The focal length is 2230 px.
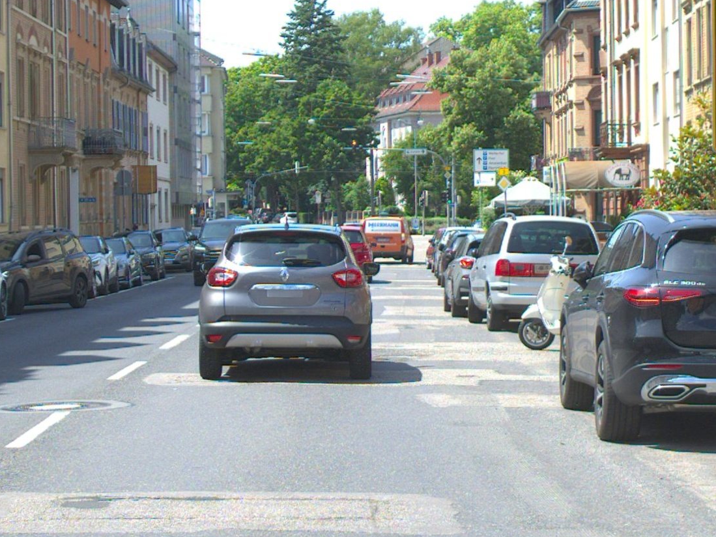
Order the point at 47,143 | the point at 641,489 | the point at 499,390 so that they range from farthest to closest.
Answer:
the point at 47,143
the point at 499,390
the point at 641,489

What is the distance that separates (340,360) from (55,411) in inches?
158

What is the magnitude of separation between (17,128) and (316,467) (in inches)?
1980

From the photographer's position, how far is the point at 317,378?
74.2 feet

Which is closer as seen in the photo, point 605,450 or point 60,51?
point 605,450

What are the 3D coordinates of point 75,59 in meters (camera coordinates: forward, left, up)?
(74.90, 9.51, 6.98)

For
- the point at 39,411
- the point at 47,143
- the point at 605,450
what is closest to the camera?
the point at 605,450

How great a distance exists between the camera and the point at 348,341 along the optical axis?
2151cm

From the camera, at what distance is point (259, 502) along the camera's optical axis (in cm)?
1269

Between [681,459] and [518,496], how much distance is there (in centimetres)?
240

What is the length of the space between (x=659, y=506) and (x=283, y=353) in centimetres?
965

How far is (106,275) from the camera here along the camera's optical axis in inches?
1838

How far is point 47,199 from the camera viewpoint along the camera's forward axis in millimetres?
68955

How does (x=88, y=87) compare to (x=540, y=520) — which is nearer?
(x=540, y=520)

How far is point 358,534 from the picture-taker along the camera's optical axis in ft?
37.3

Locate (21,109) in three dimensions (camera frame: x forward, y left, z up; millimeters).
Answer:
(65349, 9888, 4642)

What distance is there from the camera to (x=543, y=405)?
762 inches

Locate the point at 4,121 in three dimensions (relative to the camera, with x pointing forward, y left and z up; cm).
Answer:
(6137, 972, 403)

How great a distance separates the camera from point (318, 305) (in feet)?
70.9

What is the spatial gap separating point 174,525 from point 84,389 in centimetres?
1006

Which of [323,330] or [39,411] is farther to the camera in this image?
[323,330]

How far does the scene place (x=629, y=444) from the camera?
1581 centimetres

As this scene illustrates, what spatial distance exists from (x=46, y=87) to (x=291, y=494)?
5714cm
